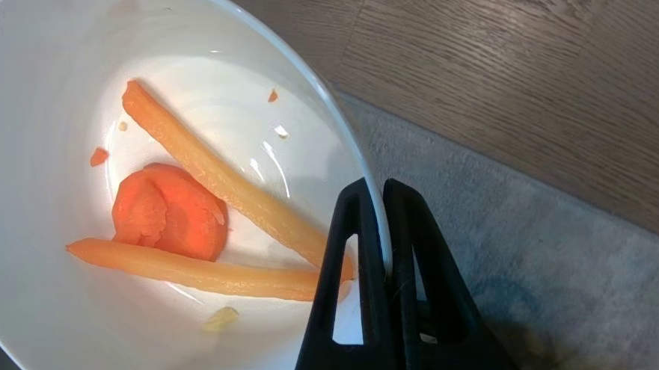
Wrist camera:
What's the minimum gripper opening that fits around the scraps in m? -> approximately 0.035 metres
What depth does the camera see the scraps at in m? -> approximately 0.146 metres
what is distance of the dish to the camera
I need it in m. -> approximately 0.142 metres
